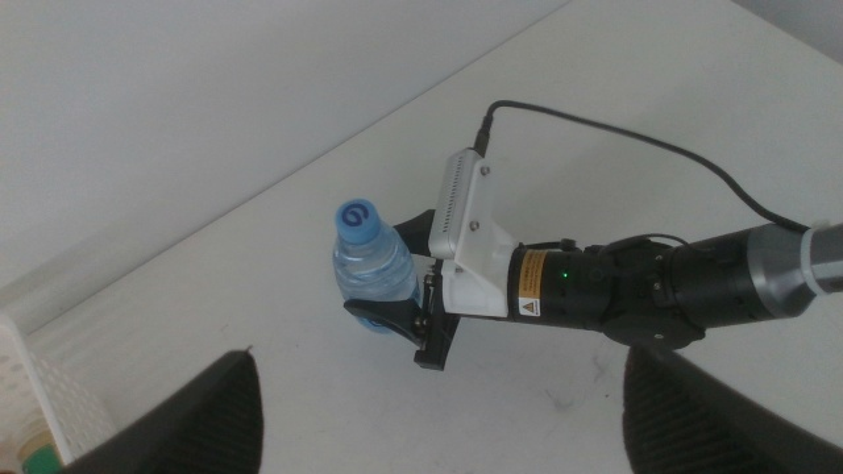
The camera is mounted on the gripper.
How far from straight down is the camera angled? Roughly 32°
